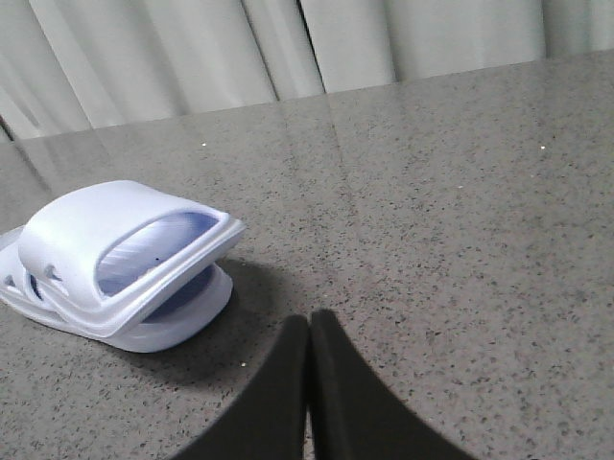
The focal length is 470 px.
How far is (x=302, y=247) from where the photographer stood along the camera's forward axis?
0.348m

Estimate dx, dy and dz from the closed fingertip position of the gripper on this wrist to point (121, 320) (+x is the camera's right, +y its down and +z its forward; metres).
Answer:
(-0.085, 0.013, 0.093)

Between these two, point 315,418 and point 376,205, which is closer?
point 315,418

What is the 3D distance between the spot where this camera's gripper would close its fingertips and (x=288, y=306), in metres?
0.184

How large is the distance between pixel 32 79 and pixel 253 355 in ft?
2.486

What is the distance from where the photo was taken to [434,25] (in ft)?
1.815

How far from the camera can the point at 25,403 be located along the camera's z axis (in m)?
0.292

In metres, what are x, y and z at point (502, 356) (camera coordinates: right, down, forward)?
(0.092, 0.065, 0.226)

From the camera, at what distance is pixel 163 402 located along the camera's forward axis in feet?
0.858

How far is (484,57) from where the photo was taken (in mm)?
548

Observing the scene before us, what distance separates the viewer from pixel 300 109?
0.610 m

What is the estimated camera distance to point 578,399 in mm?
199

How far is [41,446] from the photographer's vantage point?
0.854 ft

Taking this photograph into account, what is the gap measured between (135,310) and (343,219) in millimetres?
192

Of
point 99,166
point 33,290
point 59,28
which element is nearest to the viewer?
point 33,290

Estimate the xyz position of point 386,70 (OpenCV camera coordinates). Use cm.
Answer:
(9.5, -18.9, 59.5)

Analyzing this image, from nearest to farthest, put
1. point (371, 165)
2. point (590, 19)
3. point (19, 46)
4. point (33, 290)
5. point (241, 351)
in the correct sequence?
1. point (241, 351)
2. point (33, 290)
3. point (371, 165)
4. point (590, 19)
5. point (19, 46)

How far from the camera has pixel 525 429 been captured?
0.195m

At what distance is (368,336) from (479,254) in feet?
0.291

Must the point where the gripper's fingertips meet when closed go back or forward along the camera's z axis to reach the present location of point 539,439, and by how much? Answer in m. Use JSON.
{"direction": "forward", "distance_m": 0.073}

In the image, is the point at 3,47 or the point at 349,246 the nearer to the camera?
the point at 349,246

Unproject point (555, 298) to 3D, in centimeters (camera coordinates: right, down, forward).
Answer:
(12.7, 4.1, 24.6)

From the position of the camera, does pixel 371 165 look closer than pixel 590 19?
Yes

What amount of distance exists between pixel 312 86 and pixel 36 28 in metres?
0.462

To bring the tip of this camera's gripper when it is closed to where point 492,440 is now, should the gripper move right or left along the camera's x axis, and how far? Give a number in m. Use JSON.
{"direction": "right", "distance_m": 0.074}

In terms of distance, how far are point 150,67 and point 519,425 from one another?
691 mm

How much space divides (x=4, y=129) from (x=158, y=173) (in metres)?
0.581
